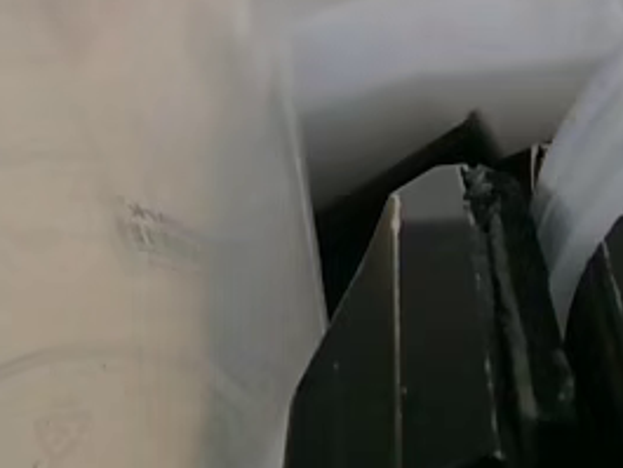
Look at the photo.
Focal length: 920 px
Measured in 3D, the distance from the spot at pixel 374,283 to the spot at pixel 487,269 is 0.3 in.
The spot at pixel 443,325 sits 2.5 in from the camera.
From where the picture was taken, the spot at pixel 598,196 is about 2.7 in away.
